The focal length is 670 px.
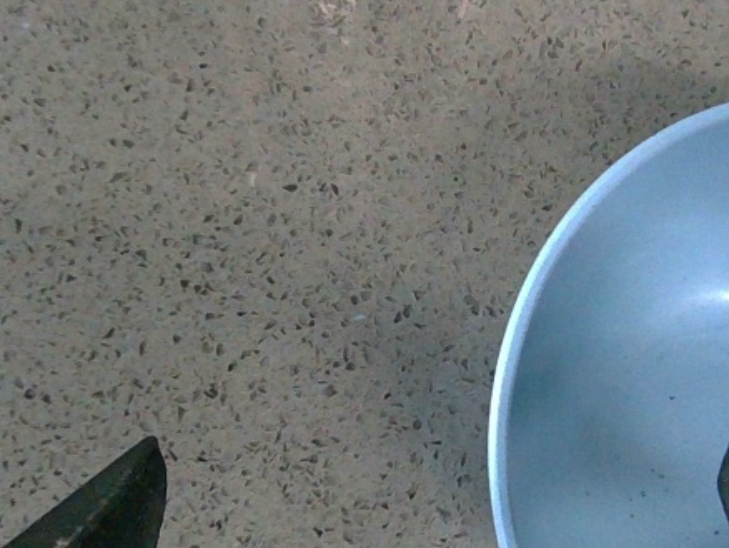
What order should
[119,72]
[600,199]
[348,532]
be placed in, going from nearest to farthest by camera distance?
[600,199] → [348,532] → [119,72]

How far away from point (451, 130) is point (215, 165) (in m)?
0.062

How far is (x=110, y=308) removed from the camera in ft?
0.537

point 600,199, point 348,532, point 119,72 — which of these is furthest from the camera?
point 119,72

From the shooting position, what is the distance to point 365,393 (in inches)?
6.29

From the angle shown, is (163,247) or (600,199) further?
(163,247)

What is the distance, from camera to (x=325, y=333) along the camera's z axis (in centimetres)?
16.3

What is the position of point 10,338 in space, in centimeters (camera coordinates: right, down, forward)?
(-8.6, 1.6, 16.1)

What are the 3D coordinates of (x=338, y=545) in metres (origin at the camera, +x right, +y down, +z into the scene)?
(-0.006, 0.063, 0.150)

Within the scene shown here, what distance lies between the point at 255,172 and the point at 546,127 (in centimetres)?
7.8

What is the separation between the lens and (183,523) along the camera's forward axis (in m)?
0.151

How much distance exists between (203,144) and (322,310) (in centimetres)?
5.4

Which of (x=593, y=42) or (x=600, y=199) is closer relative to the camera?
(x=600, y=199)

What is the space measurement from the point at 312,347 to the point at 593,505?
3.03 inches

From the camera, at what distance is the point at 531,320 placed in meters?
0.106

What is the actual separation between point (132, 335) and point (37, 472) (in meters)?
0.038

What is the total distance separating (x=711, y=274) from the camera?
6.35 inches

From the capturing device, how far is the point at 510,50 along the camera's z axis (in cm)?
18.6

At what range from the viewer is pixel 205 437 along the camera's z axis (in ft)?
0.512

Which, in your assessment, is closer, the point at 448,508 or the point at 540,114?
the point at 448,508

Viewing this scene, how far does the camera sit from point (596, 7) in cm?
19.0

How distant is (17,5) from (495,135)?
0.439 ft

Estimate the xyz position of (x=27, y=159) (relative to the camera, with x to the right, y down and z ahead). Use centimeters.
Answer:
(-8.7, -2.9, 17.3)
